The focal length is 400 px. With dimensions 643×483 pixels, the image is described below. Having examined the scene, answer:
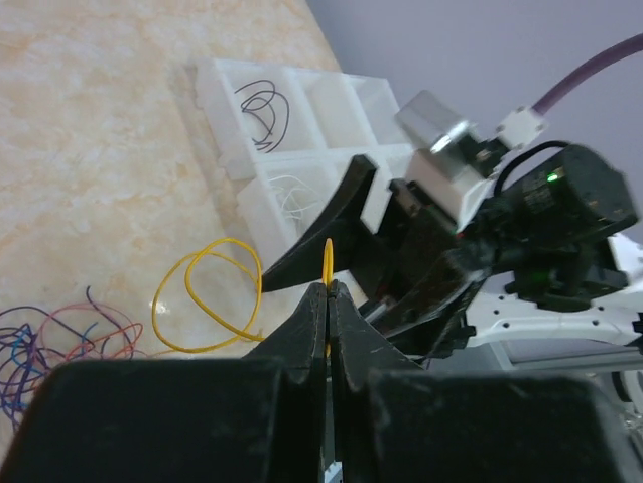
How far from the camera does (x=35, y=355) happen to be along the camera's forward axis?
345 millimetres

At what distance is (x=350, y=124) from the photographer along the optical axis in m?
0.65

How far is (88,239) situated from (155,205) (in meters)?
0.08

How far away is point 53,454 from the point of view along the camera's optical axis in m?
0.03

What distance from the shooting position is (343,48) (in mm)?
849

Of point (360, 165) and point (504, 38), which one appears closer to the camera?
point (360, 165)

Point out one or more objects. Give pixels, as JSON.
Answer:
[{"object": "black cable", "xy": [263, 110]}, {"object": "white cable", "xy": [289, 199]}, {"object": "yellow cable", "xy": [205, 296]}]

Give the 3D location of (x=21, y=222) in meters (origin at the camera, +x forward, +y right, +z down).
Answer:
(0.371, -0.283, -0.018)

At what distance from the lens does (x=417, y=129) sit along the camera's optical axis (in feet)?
0.69

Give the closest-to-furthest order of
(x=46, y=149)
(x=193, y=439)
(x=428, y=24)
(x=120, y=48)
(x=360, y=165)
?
(x=193, y=439) → (x=360, y=165) → (x=46, y=149) → (x=120, y=48) → (x=428, y=24)

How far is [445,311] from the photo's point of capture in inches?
9.02

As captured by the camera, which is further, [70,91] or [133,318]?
[70,91]

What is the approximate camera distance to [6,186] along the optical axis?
0.37 m

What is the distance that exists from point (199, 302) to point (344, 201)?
250 millimetres

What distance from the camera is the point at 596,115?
0.60 meters

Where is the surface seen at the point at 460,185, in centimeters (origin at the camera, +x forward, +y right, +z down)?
(21.9, 7.8, -3.2)

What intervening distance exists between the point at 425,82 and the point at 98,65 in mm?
562

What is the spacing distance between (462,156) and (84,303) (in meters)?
0.36
